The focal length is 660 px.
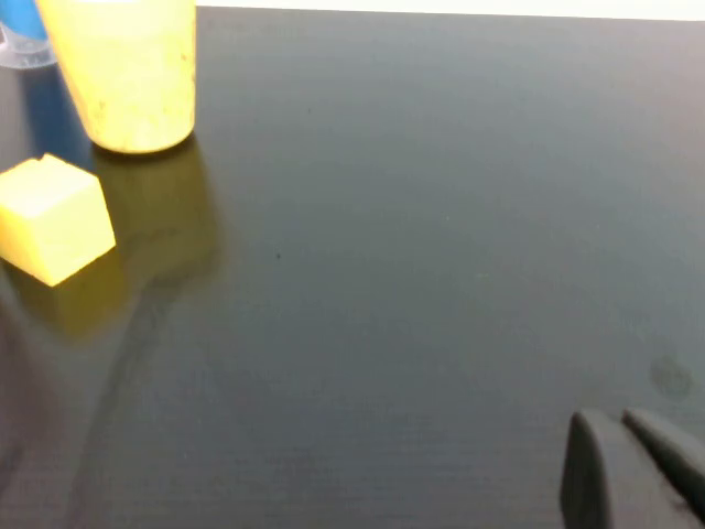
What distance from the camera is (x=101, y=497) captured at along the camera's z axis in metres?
0.217

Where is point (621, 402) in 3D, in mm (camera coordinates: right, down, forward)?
(107, 50, 259)

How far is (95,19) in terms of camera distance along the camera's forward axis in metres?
0.322

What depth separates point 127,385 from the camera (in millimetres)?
250

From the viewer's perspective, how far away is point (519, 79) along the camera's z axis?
46.5cm

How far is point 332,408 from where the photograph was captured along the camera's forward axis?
9.73 inches

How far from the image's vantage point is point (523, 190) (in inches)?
14.28

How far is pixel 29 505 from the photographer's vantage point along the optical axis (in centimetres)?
21.4

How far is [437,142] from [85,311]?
0.221 m

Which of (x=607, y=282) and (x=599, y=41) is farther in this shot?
(x=599, y=41)

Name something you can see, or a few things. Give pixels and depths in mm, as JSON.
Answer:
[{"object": "yellow cup", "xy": [127, 71], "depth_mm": 343}]

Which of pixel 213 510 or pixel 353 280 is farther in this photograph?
pixel 353 280

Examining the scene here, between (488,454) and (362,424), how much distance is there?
4.5cm

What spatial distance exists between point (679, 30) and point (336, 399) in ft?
1.585

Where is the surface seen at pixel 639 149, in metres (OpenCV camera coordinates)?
(0.177, -0.074, 0.402)

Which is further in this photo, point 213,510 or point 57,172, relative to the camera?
point 57,172

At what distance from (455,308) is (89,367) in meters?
0.151

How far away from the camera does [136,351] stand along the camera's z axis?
26.3cm
